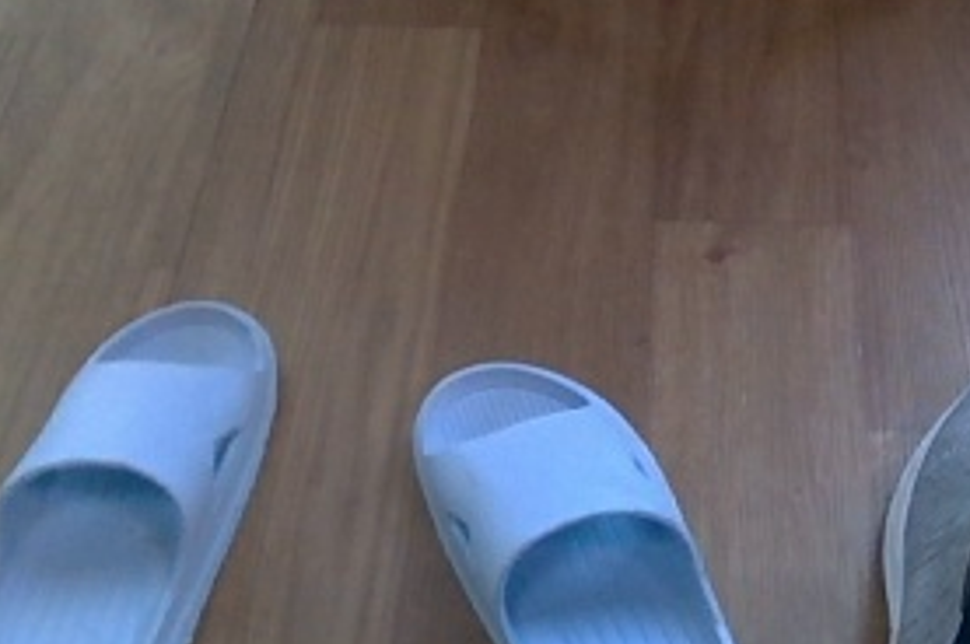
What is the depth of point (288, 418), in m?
0.667
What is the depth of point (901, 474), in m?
0.631
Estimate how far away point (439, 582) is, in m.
0.615
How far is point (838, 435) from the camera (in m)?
0.670
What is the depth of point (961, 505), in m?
0.567
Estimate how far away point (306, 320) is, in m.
0.701
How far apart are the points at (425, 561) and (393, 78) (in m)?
0.321
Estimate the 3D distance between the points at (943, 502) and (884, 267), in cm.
18.6
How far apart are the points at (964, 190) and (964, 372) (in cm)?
13.2
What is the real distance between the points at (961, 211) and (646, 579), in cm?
29.0
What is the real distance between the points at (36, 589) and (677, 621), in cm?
28.1
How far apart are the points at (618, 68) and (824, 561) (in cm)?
33.7
